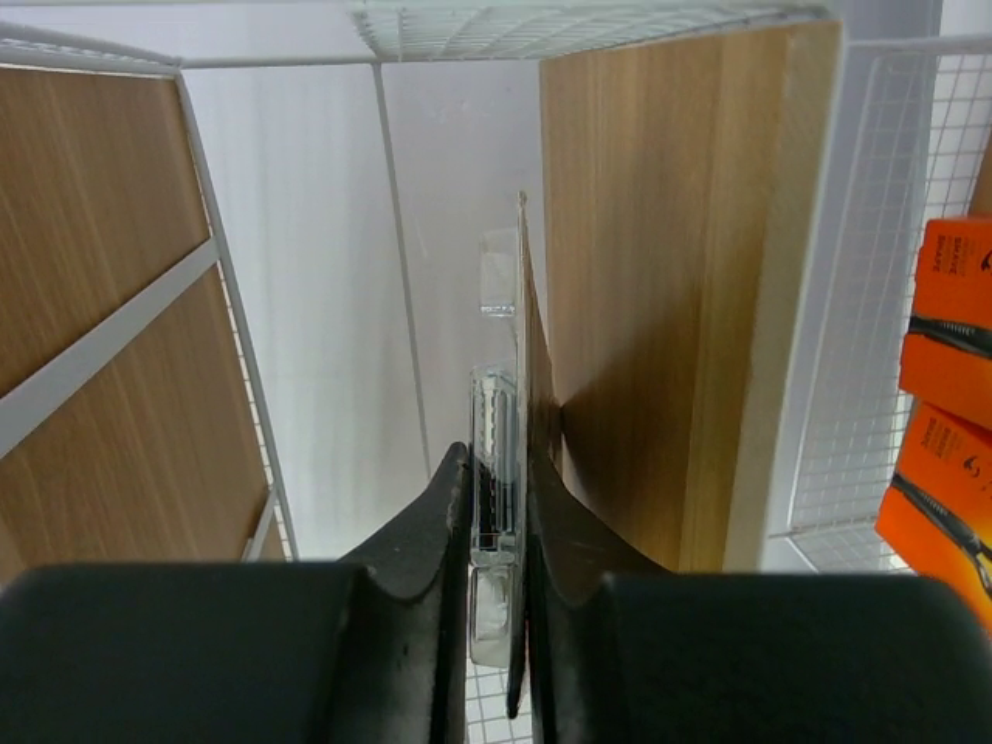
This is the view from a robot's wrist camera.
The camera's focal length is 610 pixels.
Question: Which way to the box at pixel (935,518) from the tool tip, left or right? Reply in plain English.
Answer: Right, that's it.

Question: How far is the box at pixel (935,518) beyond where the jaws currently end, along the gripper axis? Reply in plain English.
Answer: About 2.9 inches along the axis.

